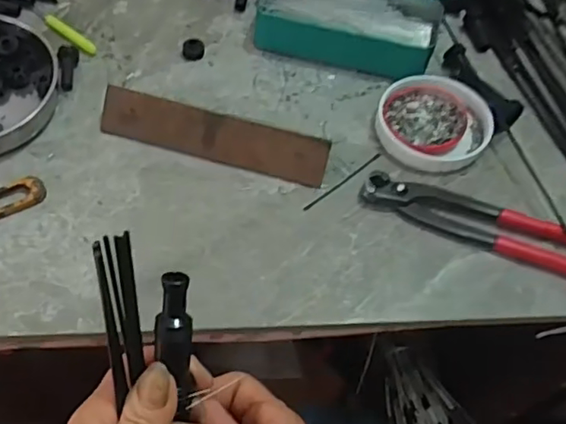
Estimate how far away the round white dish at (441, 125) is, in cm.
47.1
